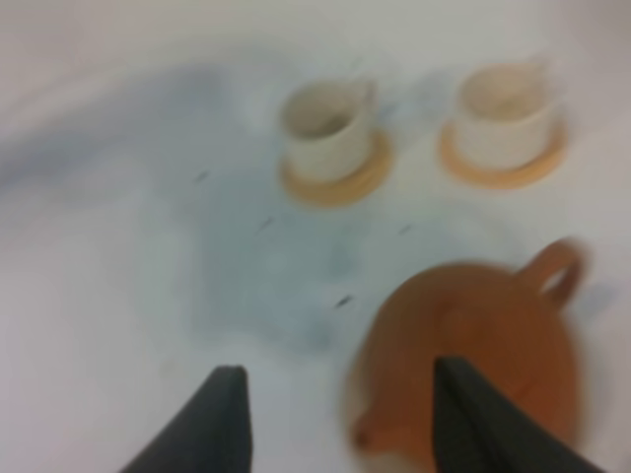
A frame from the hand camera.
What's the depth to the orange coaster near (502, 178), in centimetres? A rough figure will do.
35 centimetres
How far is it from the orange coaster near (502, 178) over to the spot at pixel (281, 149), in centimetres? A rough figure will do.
15 centimetres
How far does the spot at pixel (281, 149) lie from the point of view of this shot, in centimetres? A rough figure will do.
42 centimetres
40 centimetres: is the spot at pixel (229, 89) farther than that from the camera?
Yes
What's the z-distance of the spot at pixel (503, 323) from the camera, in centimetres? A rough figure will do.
25 centimetres
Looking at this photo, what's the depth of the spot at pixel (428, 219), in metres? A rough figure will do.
0.35 metres
